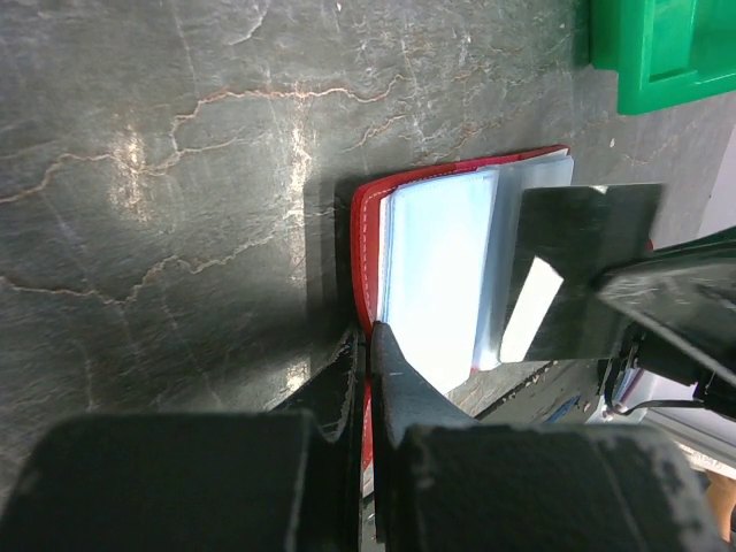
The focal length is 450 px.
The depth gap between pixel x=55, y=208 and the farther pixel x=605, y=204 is 3.3 inches.
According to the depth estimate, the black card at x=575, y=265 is 7.1 inches from the camera.
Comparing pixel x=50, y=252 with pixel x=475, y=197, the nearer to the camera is pixel x=50, y=252.
